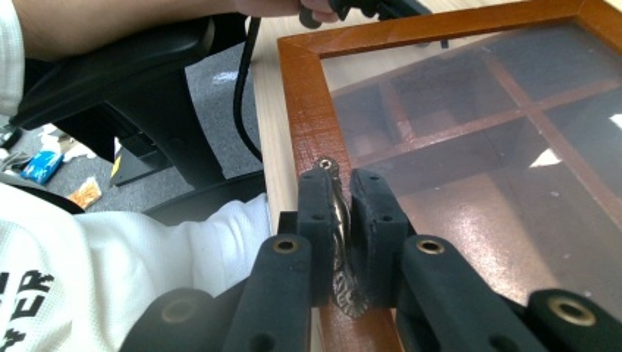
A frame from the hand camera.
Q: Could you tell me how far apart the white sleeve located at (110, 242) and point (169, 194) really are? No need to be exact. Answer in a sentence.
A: The estimated distance from point (169, 194) to the white sleeve located at (110, 242) is 108 cm.
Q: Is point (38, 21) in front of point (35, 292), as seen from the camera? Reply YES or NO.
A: NO
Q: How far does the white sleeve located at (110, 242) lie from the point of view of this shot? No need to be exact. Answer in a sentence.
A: The depth of the white sleeve located at (110, 242) is 30 cm.
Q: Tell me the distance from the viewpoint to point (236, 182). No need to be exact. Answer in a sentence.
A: The depth of point (236, 182) is 47 cm.
